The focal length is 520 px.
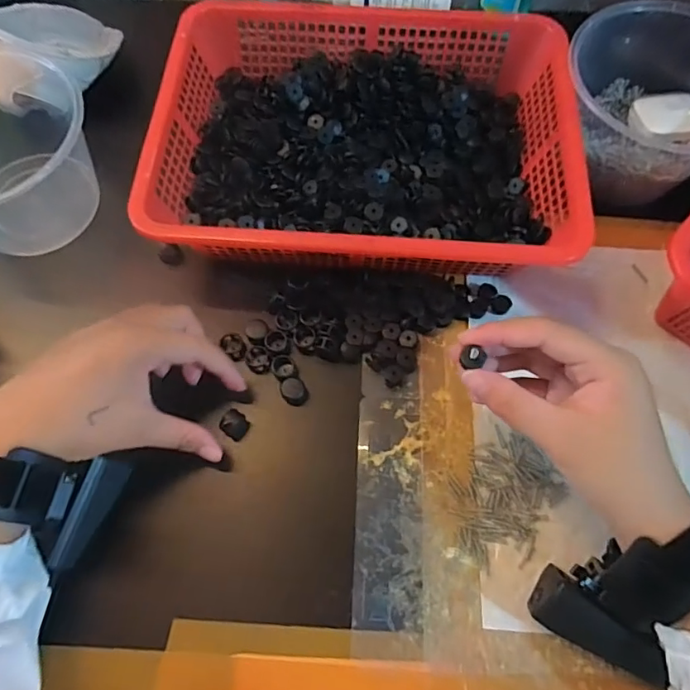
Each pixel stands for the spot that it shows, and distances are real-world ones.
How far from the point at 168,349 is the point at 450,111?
0.959 feet

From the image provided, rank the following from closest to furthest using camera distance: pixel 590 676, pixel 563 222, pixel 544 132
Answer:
pixel 590 676 < pixel 563 222 < pixel 544 132

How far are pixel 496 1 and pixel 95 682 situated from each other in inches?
23.82

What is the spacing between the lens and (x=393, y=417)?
0.357 m

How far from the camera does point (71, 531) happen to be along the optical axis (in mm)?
301

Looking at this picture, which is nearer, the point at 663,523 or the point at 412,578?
the point at 663,523

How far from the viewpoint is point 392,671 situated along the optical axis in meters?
0.297

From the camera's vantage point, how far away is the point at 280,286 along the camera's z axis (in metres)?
0.386

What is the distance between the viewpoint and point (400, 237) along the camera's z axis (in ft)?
1.192

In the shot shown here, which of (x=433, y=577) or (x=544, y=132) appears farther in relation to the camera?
(x=544, y=132)

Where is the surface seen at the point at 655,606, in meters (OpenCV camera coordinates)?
(0.153, 0.129, 0.255)

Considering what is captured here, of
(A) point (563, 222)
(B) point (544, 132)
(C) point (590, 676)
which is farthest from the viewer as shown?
(B) point (544, 132)

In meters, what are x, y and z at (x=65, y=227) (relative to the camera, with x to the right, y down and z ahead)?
(-0.242, -0.102, 0.444)

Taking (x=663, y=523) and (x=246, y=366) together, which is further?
(x=246, y=366)

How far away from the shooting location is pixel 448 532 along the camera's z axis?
0.327m

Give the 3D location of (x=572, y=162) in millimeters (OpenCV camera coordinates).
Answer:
(156, -125, 357)

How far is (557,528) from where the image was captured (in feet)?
1.080

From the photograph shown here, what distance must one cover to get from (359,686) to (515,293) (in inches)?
11.10

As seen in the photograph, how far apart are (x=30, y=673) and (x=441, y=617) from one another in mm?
227

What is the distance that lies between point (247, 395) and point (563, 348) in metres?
0.211

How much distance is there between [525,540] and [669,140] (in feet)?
1.057

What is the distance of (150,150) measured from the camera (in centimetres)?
35.4

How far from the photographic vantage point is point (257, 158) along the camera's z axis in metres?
0.393
